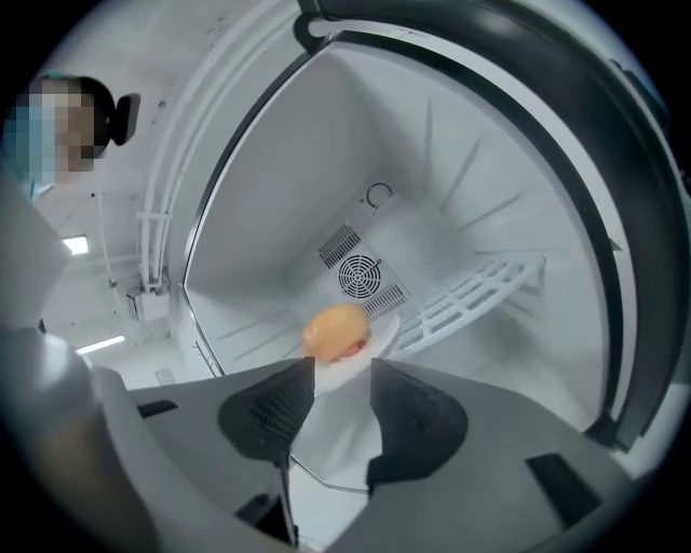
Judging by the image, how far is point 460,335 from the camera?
24.6 centimetres

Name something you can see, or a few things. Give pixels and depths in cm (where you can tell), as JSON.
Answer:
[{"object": "white wire shelf", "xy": [475, 291]}, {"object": "food", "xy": [336, 327], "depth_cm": 16.2}, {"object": "fan vent", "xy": [358, 275], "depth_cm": 30.7}]

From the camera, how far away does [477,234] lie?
15.7 centimetres

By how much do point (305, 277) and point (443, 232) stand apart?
28.6 cm

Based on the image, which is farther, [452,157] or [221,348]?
[221,348]

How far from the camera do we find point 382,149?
0.687ft

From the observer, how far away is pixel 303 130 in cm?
13.5

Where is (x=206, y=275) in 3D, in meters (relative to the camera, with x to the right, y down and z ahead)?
(-0.225, -0.005, 0.230)

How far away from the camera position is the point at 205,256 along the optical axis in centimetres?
19.9

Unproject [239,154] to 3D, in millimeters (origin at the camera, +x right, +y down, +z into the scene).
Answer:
(-98, -120, 121)

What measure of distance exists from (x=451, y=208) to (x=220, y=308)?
38.3 cm

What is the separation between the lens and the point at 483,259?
17.2cm

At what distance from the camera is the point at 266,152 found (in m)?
0.136

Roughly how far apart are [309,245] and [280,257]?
0.068 m

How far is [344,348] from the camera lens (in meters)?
0.160

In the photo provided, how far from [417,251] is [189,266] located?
0.362 meters

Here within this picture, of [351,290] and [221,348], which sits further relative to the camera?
[351,290]

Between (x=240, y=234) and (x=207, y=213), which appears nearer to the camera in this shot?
(x=207, y=213)
